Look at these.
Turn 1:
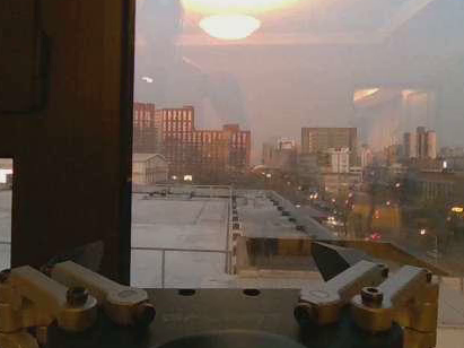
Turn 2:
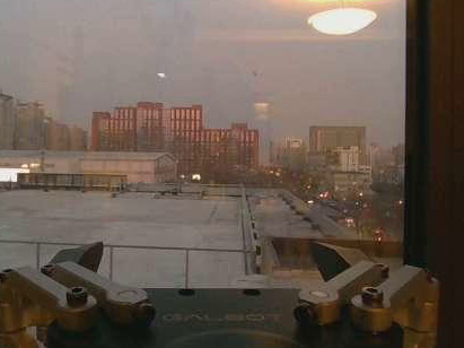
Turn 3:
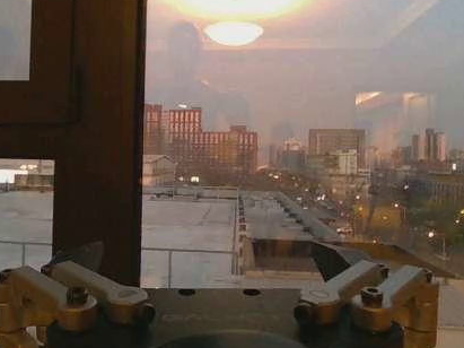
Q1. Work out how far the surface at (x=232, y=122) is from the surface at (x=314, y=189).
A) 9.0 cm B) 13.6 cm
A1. B)

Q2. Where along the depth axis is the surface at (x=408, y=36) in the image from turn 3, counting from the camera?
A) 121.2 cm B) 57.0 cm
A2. B)

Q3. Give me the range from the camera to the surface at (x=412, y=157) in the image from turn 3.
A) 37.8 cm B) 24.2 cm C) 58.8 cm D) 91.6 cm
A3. C)

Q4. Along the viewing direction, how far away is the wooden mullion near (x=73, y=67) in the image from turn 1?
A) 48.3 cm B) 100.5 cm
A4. A)

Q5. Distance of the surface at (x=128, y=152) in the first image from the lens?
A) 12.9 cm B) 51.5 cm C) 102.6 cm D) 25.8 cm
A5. B)

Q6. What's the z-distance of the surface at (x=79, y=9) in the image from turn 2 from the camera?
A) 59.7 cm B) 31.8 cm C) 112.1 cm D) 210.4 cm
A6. A)

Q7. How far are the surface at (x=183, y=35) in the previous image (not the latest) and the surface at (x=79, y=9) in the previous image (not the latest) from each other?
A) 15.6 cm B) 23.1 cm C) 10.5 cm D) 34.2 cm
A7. A)

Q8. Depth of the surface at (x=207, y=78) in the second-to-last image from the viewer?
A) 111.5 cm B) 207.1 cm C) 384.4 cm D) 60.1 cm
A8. D)

